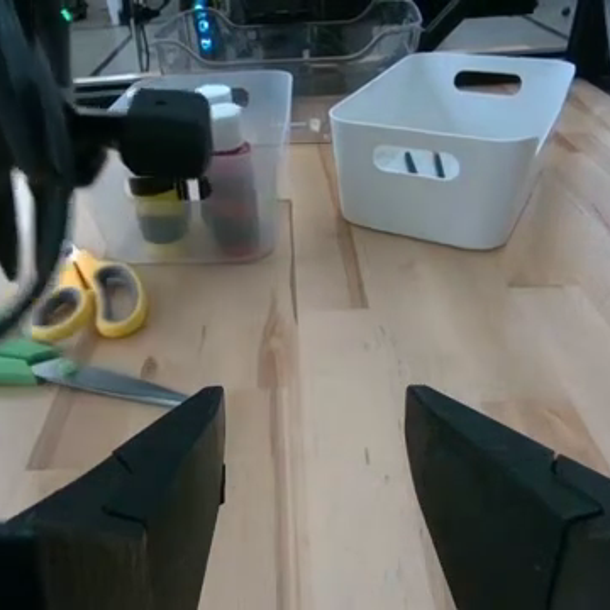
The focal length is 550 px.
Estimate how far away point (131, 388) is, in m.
0.291
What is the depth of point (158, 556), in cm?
6.2
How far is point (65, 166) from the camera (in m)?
0.244
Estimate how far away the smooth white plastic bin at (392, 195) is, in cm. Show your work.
Physical span ~ 12.9 cm
Edge pixels: (334, 141), (538, 156)
Span in the image = sqrt((538 - 334)**2 + (156 - 141)**2) = 205 px
Depth = focal length * physical span / span in the image = 550 * 12.9 / 205 = 34.6 cm
